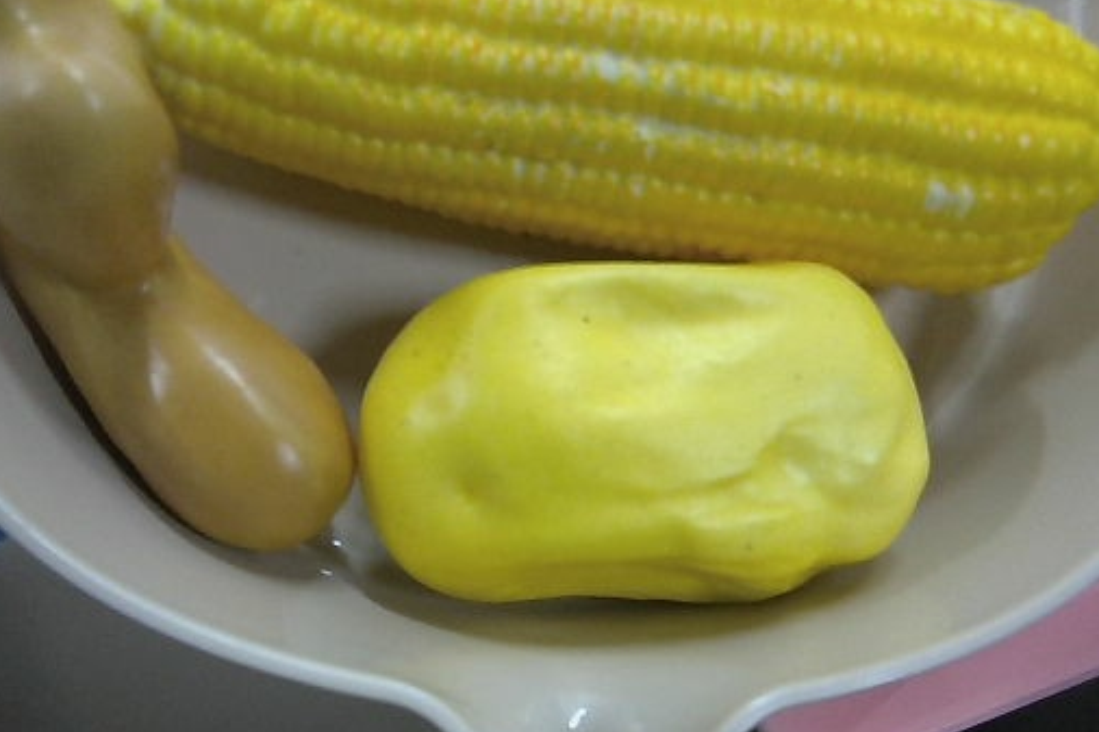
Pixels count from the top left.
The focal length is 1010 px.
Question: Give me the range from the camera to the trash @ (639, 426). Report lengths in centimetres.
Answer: I'd estimate 15 cm.

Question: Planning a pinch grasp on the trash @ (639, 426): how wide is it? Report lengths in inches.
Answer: Best guess: 2 in.

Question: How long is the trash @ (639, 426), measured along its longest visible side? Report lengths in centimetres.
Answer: It measures roughly 9 cm.

